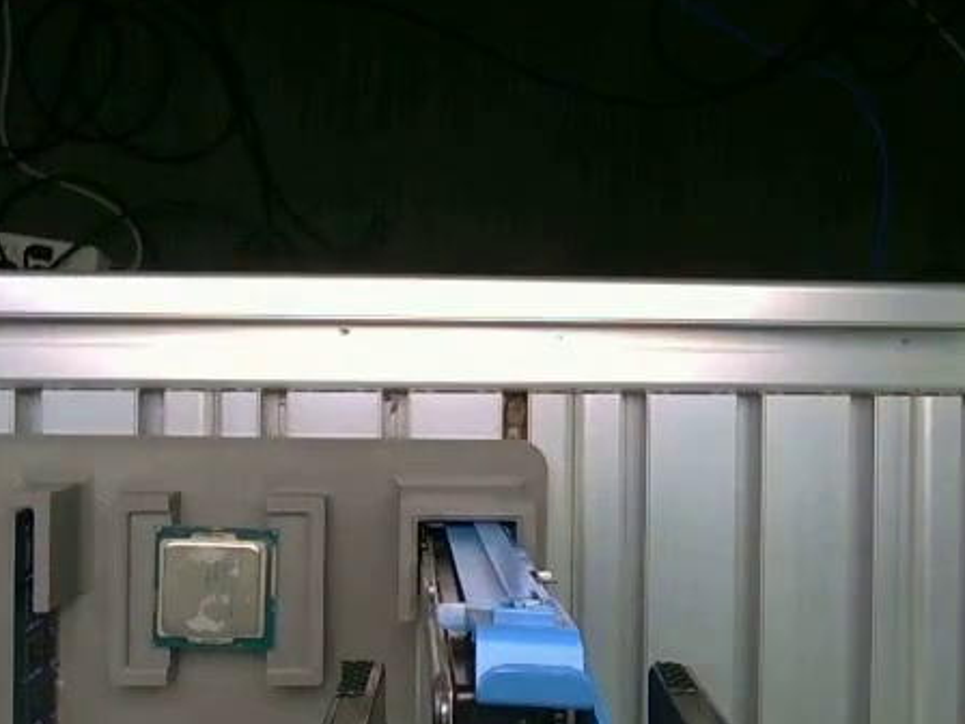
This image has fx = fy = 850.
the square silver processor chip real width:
3.6 cm
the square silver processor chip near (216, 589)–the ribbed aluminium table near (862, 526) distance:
21.5 cm
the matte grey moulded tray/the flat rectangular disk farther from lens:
the matte grey moulded tray
